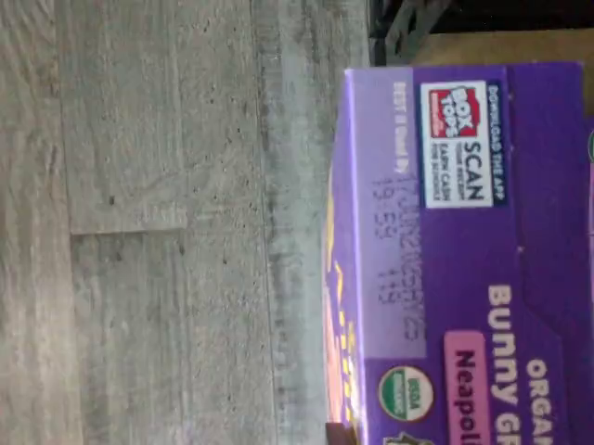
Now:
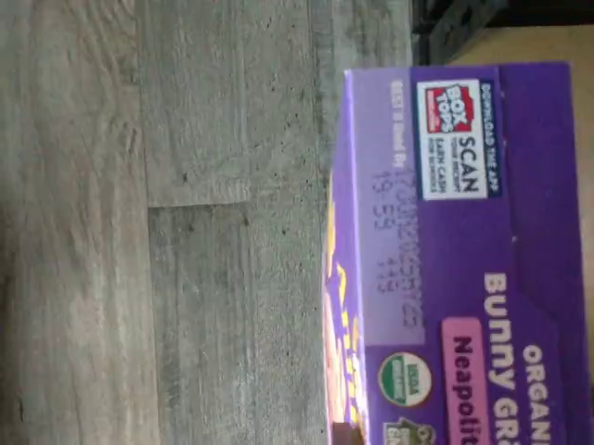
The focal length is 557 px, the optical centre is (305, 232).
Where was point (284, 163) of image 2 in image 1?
[225, 184]
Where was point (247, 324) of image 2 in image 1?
[183, 365]
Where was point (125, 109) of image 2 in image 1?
[45, 124]
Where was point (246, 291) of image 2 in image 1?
[182, 328]
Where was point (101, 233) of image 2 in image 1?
[19, 263]
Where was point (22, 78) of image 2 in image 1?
out of view
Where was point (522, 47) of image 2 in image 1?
[486, 57]
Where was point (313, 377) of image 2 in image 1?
[257, 424]
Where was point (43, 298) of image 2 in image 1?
out of view
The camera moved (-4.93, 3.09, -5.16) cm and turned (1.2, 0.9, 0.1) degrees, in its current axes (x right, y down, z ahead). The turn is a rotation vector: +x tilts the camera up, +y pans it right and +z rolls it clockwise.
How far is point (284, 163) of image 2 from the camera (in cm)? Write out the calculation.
Same point in image 1: (225, 184)
Lens distortion: small
Corrected for the turn = (225, 184) rotated by (-1.2, -0.9, -0.1) degrees = (216, 196)
Shift in x = 216 − 284 = -68 px
Pixels from centre = 216 − 305 = -89 px
Depth = (focal length × move right − pixels from centre × move ahead) / shift = (557 × (-4.93) − (-89) × (-5.16)) / (-68) = (-2746.01 − 459.24) / (-68) = -3205.25 / (-68) = 47.1 cm
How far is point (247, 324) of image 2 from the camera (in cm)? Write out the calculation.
Same point in image 1: (183, 365)
Lens distortion: small
Corrected for the turn = (183, 365) rotated by (-1.2, -0.9, -0.1) degrees = (173, 378)
Shift in x = 173 − 247 = -74 px
Pixels from centre = 173 − 305 = -132 px
Depth = (focal length × move right − pixels from centre × move ahead) / shift = (557 × (-4.93) − (-132) × (-5.16)) / (-74) = (-2746.01 − 681.12) / (-74) = -3427.13 / (-74) = 46.3 cm
